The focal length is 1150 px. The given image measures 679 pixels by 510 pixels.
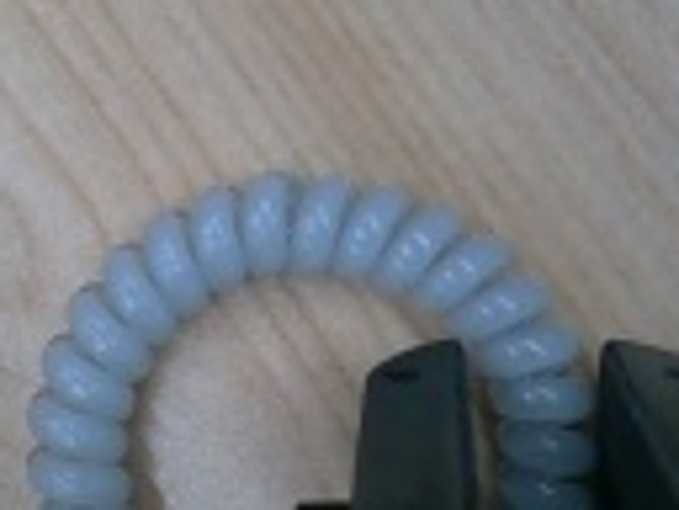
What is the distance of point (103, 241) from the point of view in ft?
0.365

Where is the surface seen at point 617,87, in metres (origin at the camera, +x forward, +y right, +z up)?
(0.107, 0.026, 0.015)

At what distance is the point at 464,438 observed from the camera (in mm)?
80

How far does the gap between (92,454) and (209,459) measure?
0.011 m

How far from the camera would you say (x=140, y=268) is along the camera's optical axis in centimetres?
10.8

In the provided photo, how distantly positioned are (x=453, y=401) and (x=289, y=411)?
0.093 feet

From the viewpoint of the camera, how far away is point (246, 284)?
0.109 metres

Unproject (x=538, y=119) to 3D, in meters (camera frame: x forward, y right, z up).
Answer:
(0.108, 0.019, 0.012)

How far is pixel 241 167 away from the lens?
0.362ft

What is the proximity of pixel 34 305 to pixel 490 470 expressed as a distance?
4.7cm

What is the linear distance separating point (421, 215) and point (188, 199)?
0.073 feet

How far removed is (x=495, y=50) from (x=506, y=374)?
33 mm

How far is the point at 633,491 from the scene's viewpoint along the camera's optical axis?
0.266 feet

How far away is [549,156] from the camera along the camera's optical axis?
0.108 meters

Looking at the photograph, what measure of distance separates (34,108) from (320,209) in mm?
29

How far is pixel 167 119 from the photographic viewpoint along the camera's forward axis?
0.363 feet

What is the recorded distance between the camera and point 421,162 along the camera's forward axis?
10.9cm

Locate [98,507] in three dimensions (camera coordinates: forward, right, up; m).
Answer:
(0.108, -0.022, -0.024)
